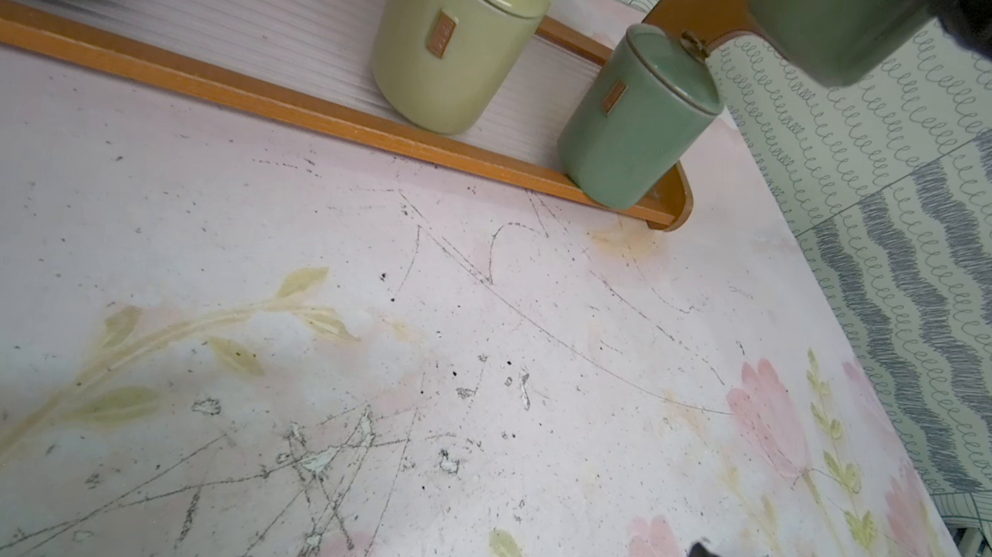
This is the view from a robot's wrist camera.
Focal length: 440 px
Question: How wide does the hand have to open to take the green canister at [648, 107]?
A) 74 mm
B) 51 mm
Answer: A)

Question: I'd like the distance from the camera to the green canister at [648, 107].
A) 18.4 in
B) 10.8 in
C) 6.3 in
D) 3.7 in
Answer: B)

